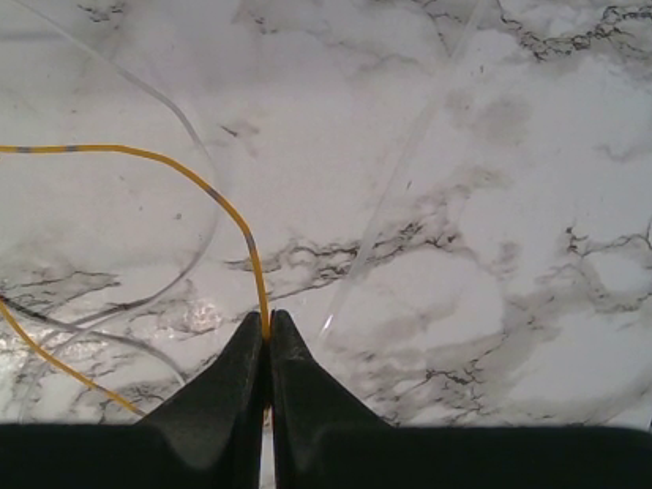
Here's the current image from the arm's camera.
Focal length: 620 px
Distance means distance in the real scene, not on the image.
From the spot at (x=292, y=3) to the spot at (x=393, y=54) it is 0.04 metres.
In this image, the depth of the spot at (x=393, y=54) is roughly 0.23 metres.
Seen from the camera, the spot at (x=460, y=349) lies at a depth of 0.29 metres.
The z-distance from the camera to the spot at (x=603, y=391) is 0.35 metres.
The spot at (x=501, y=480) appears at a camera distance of 0.03 metres.
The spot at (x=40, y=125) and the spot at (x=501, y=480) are 0.19 metres apart.
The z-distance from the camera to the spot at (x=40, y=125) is 0.19 metres.
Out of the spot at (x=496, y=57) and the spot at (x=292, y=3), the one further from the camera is the spot at (x=496, y=57).
